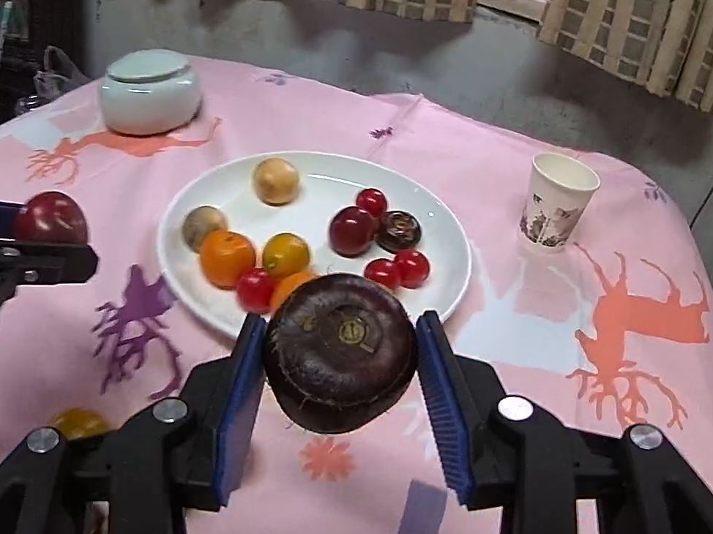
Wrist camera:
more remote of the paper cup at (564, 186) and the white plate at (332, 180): the white plate
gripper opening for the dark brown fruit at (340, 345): 0.039 m
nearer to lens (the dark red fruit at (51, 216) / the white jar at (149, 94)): the dark red fruit
